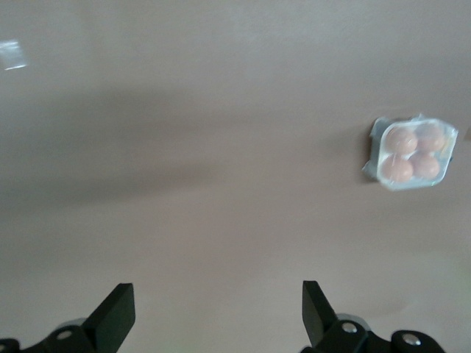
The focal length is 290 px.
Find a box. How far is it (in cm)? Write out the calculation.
Location: (413, 154)
Edge pixels: (371, 146), (449, 161)
Span in the image = √((449 - 371)² + (161 - 146)²) = 79 px
True span ≈ 11.9 cm
Depth = focal length · true span / span in the image = 290 · 11.9 / 79 = 43.7 cm
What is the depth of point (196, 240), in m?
0.479
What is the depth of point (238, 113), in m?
0.409
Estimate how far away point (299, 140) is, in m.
0.441
